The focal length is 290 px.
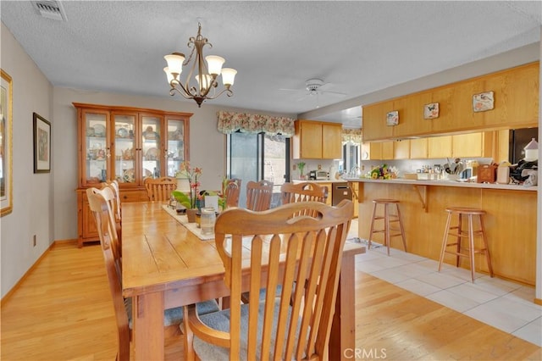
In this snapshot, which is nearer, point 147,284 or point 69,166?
point 147,284

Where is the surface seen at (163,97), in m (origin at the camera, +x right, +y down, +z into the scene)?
(-1.78, -1.36, 4.84)

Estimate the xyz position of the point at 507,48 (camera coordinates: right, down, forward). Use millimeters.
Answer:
(2389, -1329, 2971)

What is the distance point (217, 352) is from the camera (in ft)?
3.30

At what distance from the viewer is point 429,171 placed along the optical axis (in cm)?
576

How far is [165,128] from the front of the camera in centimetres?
456

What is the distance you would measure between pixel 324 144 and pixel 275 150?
104 cm

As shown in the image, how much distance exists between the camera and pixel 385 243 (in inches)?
161

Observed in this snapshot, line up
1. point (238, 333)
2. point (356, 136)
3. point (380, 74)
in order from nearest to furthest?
point (238, 333) → point (380, 74) → point (356, 136)

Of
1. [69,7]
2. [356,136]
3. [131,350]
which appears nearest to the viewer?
[131,350]

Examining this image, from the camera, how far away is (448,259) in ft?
11.0

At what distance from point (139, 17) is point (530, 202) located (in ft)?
12.3

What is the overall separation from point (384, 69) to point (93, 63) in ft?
10.9

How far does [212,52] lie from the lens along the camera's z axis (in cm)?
298

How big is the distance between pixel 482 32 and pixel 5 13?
12.9 ft

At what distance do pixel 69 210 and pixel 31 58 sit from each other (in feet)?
6.98

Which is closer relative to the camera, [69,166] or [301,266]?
[301,266]

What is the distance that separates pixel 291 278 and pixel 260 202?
172 centimetres

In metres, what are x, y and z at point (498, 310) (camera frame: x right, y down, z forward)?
(1.74, 1.00, 2.26)

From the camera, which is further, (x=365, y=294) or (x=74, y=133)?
(x=74, y=133)

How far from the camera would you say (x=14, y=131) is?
2.67 m

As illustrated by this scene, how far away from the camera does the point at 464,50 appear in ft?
9.80

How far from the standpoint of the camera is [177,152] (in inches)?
189
